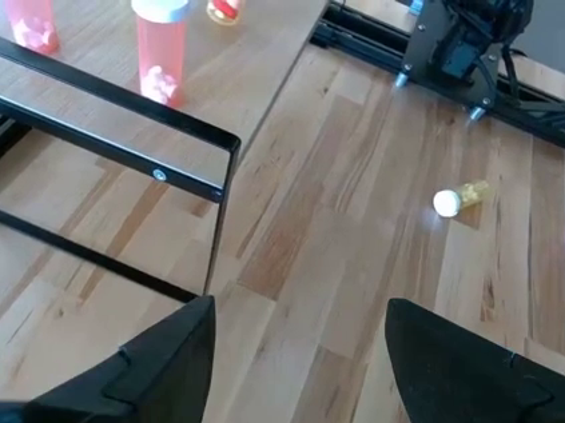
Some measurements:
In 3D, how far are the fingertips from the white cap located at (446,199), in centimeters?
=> The white cap located at (446,199) is located 37.7 centimeters from the end effector's fingertips.
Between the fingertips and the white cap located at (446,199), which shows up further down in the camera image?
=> The fingertips are further down in the camera image.
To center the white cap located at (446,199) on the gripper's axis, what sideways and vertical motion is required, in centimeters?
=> In the gripper frame, pointing the fingers straight at the white cap located at (446,199) calls for a shift of 16.9 centimeters right and 5.2 centimeters down.
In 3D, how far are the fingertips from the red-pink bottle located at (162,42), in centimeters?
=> The red-pink bottle located at (162,42) is located 17.3 centimeters from the end effector's fingertips.
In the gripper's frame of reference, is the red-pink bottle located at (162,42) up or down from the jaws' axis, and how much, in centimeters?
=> The gripper's vertical error to the red-pink bottle located at (162,42), expressed in its own frame, is 7.7 centimeters up.
